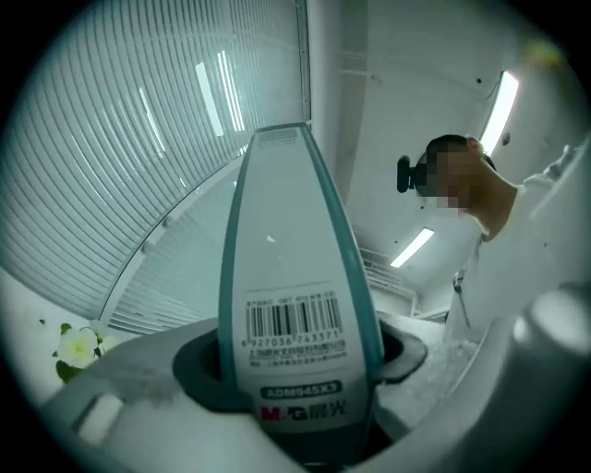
Is the camera more than 180 cm away from point x=372, y=210? Write 1 for yes and 0 for no. -> 1
Let me know the depth of point x=179, y=230. Measure in centimetres. -> approximately 38 cm
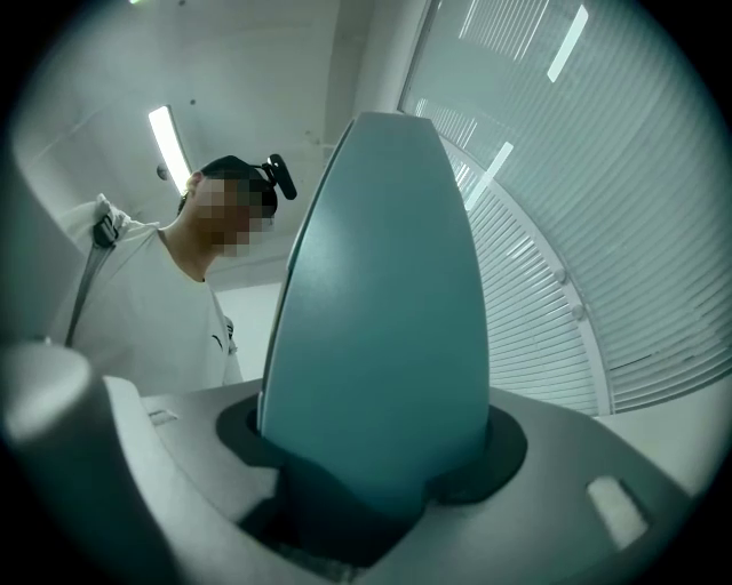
Is the camera more than 100 cm away from point x=265, y=289? Write 1 for yes and 0 for no. -> 1
Let me know the depth of point x=438, y=315. Measure in centimetres. -> approximately 6 cm
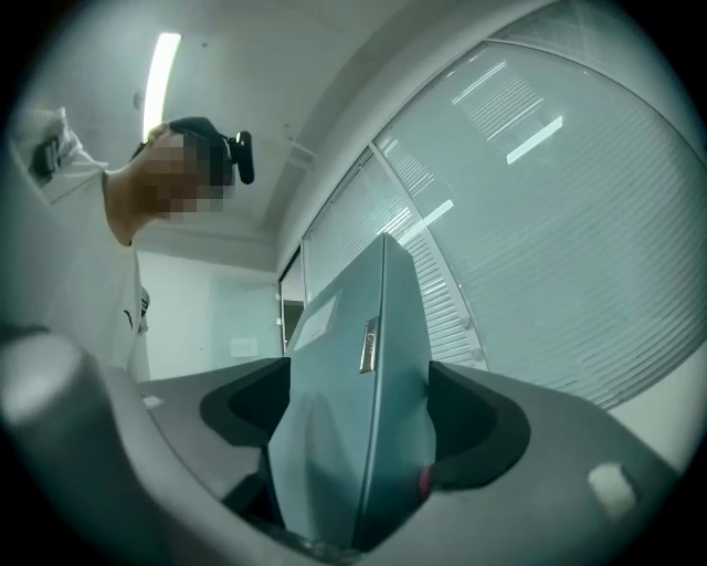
Is the camera more than 80 cm away from point x=471, y=300? Write 1 for yes and 0 for no. -> 0
Let me know the depth of point x=390, y=163. Measure in centimetres. -> approximately 79 cm
